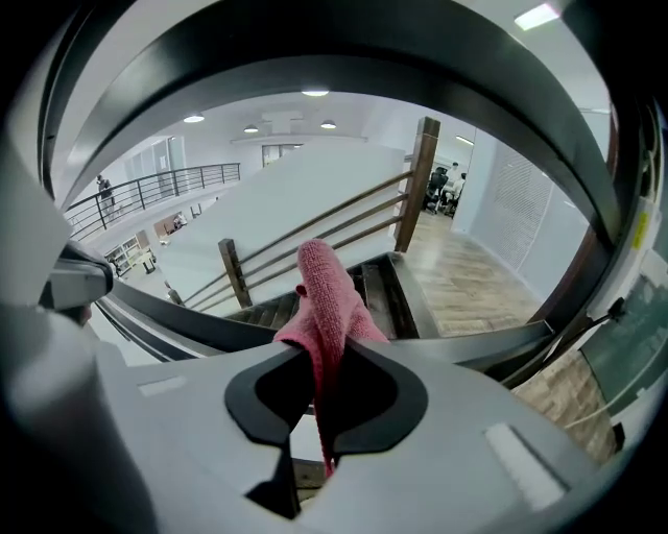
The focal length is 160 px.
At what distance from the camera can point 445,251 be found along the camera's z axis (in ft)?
5.146

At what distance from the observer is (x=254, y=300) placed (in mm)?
2083

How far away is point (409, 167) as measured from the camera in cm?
115.4

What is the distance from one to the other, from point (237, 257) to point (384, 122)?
3.703 m

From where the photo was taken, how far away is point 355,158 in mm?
1134

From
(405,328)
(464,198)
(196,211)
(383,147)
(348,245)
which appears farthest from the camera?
(196,211)

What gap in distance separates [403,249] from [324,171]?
3.276 ft

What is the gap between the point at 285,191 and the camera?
1.318 metres

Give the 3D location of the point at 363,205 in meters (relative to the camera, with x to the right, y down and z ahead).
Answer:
(0.263, -0.478, 1.316)

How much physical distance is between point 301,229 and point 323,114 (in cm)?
522.4

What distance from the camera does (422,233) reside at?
2.001m

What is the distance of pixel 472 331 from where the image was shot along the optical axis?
722 mm

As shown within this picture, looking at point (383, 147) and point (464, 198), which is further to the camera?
point (464, 198)

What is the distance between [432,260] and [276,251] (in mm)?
1607

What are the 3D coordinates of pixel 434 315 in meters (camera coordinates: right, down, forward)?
(0.613, 0.333, 0.830)

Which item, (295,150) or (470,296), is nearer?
(470,296)

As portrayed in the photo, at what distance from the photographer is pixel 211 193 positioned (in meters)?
4.649
